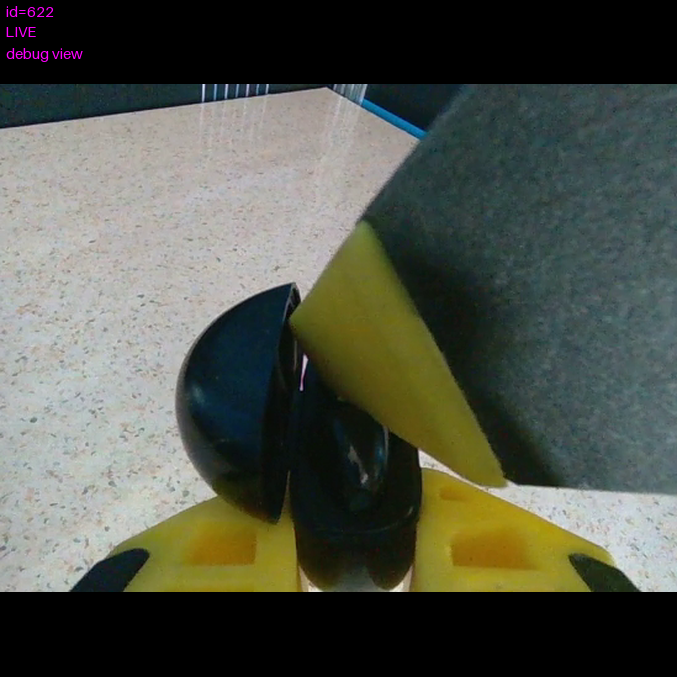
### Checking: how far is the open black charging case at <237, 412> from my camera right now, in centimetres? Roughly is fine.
Depth: 6 centimeters.

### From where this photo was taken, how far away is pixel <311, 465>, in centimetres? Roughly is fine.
The depth is 7 centimeters.

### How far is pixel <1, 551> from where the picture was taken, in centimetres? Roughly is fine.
Estimated at 21 centimeters.

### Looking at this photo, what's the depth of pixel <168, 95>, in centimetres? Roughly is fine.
It's about 55 centimeters away.

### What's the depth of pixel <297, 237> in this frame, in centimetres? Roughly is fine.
About 43 centimeters.

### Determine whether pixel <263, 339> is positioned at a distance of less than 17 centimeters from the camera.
yes

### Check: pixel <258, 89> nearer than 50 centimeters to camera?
no

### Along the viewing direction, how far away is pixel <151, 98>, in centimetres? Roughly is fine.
54 centimeters.

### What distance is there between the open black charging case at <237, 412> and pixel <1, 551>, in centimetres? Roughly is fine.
Best guess: 21 centimeters.

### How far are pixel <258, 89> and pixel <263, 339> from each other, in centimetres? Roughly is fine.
It's about 68 centimeters.

